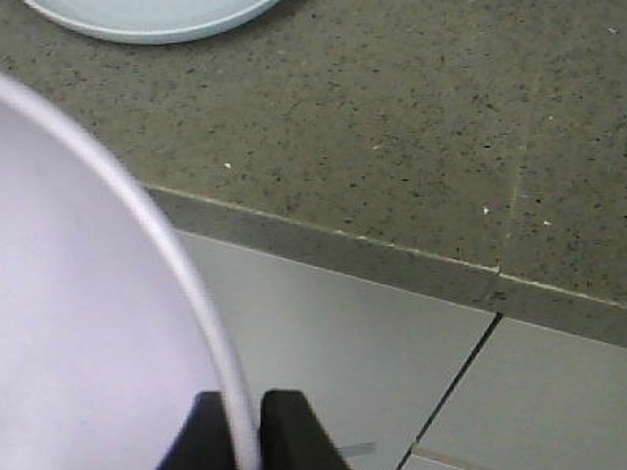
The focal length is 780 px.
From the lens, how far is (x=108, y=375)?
151 mm

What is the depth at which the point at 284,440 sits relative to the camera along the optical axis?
9.8cm

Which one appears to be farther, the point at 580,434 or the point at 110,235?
the point at 580,434

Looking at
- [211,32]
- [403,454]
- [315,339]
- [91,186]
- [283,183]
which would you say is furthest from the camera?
[403,454]

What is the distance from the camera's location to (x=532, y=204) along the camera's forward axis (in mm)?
445

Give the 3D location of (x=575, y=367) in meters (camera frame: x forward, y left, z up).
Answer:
(0.501, -0.161, -0.082)

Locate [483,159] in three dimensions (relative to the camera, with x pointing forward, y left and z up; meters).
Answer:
(0.457, -0.096, 0.043)

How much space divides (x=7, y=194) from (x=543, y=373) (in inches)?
17.41

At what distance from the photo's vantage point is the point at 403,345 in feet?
1.790

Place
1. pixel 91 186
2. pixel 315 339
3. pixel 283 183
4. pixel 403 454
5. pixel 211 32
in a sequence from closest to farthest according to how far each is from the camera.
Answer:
1. pixel 91 186
2. pixel 283 183
3. pixel 211 32
4. pixel 315 339
5. pixel 403 454

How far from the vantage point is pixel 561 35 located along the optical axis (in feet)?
1.660

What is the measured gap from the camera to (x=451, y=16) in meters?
0.510

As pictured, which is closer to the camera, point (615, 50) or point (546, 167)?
point (546, 167)

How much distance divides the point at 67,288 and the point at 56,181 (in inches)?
0.92

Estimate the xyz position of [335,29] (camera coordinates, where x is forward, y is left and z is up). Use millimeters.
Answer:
(501, -14, 129)

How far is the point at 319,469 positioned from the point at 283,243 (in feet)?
1.199

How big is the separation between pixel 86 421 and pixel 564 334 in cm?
36.3

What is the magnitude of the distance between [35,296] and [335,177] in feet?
1.000

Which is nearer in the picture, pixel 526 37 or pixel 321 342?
pixel 526 37

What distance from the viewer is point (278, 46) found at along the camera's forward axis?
0.494m

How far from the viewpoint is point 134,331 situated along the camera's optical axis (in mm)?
146

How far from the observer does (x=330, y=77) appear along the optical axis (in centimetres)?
48.3

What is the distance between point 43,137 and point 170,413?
0.055 meters
